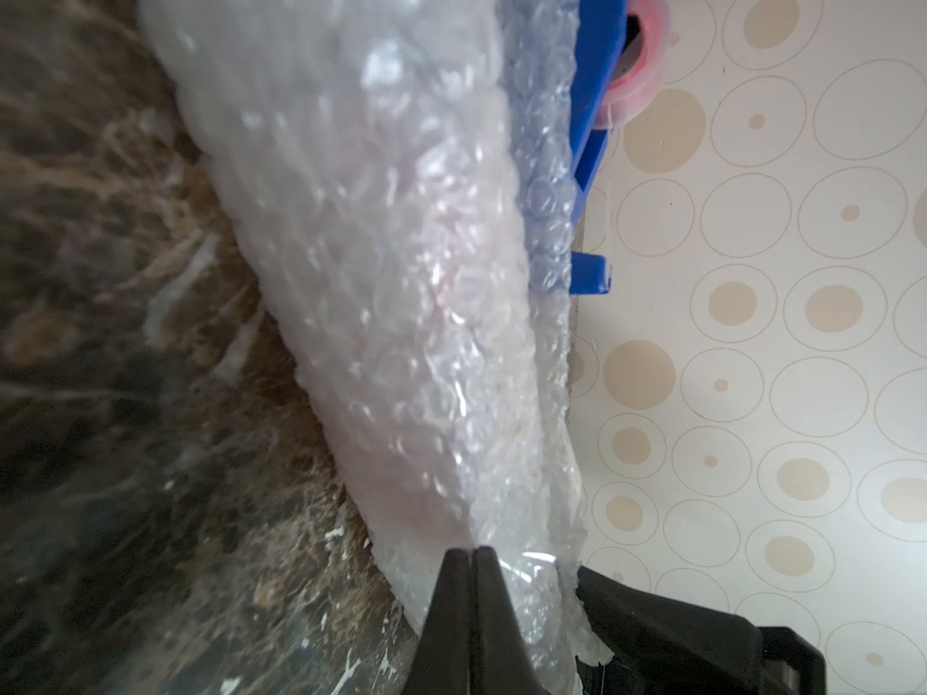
The camera's distance to the pink-cored tape roll comes out to 151mm.
To line up with the pink-cored tape roll, the gripper must shift right.
For the jaws to point directly at the pink-cored tape roll, the camera frame direction is up.
